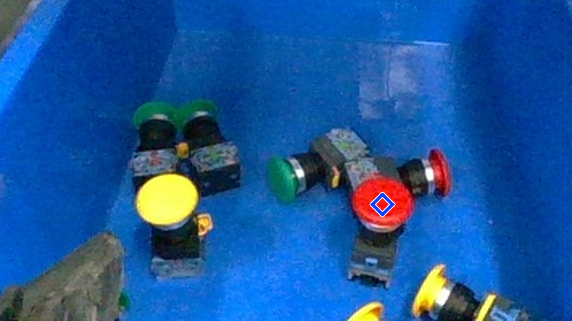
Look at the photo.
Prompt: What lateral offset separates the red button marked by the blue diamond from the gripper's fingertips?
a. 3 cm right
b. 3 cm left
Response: a.

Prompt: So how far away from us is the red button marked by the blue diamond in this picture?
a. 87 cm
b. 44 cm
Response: b.

